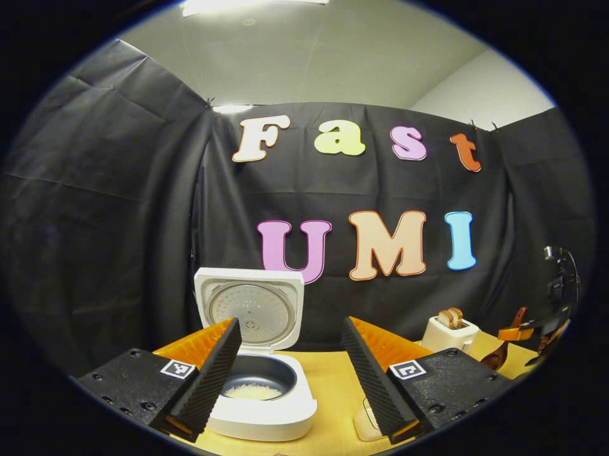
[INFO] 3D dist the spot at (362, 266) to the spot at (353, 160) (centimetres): 49.6
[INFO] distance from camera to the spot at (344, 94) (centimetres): 123.3
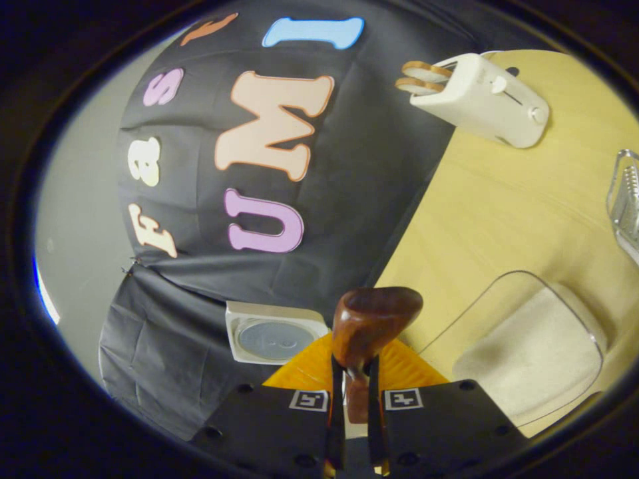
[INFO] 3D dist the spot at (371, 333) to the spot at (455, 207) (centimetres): 45.9
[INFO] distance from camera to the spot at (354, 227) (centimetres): 75.5
